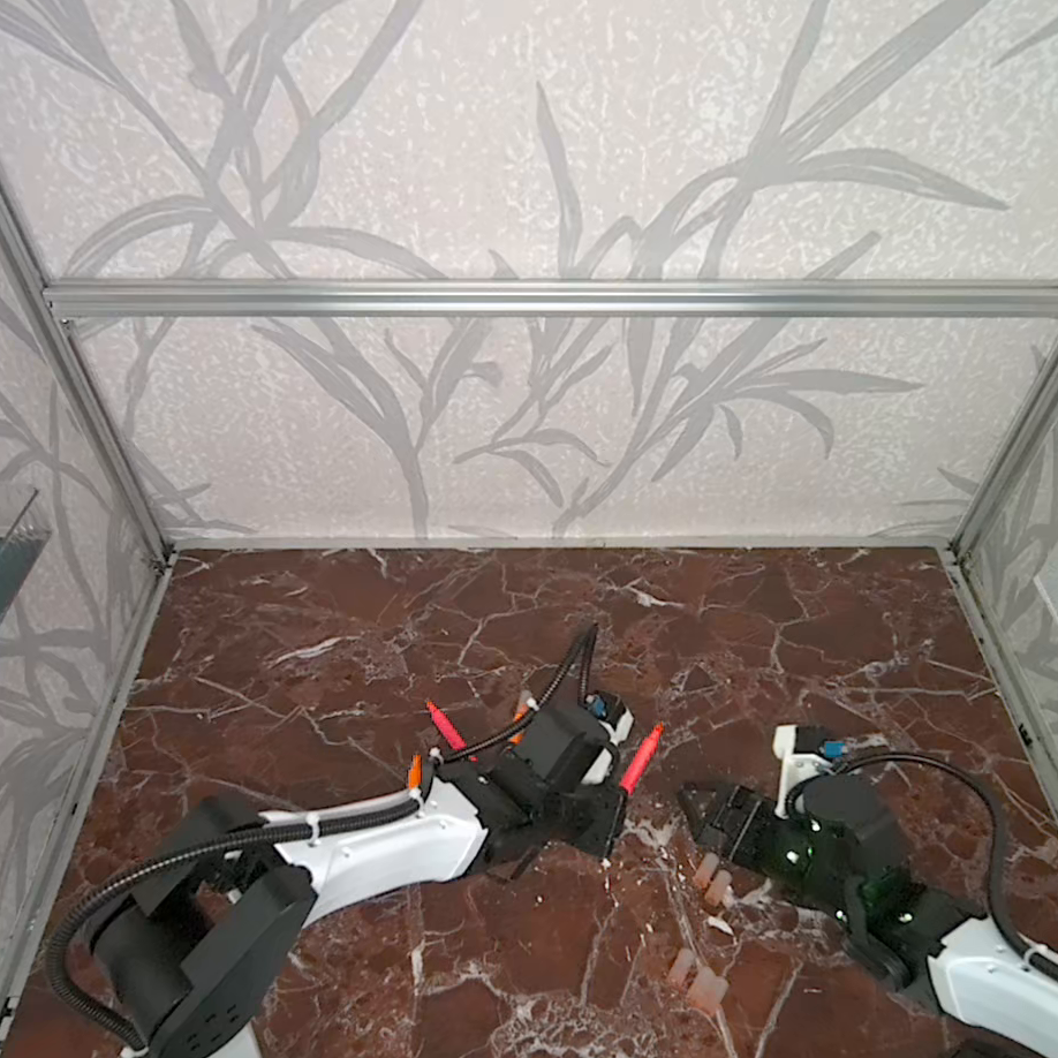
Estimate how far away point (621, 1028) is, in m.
0.82
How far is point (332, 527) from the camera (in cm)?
126.6
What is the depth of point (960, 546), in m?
1.26
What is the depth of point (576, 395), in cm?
110.0
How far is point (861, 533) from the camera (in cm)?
128.7
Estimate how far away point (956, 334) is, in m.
1.03
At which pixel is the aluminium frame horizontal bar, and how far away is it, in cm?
(62, 299), 95.4 cm
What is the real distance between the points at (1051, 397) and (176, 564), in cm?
118.9
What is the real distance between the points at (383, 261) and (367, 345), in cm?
11.2
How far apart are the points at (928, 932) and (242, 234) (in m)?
0.94
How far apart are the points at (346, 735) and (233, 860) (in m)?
0.52
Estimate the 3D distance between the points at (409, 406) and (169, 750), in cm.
52.4
